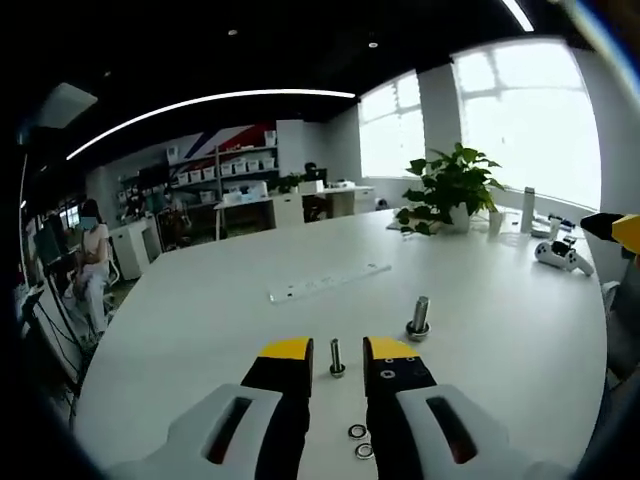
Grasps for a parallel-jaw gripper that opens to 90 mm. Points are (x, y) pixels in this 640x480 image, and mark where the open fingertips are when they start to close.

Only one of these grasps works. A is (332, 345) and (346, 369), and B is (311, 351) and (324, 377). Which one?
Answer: A

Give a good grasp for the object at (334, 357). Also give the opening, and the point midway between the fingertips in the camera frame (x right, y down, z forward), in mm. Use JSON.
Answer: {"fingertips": [[327, 344], [348, 370]], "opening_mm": 49, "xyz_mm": [4, 130, 215]}

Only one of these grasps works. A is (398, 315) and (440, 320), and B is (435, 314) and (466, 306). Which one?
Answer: A

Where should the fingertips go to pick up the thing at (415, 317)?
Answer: [[401, 315], [437, 321]]

